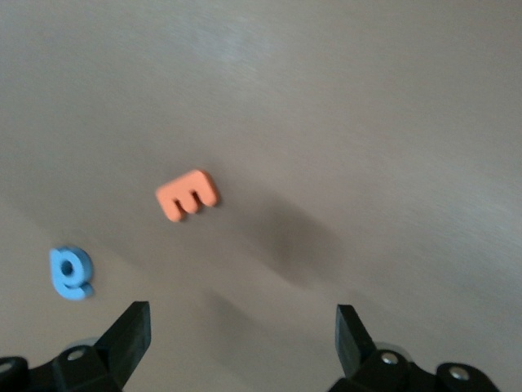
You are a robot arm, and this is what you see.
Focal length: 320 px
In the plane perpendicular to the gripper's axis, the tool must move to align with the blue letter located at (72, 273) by 12 cm left and 1 cm up.
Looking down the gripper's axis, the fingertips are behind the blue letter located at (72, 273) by 4 cm.
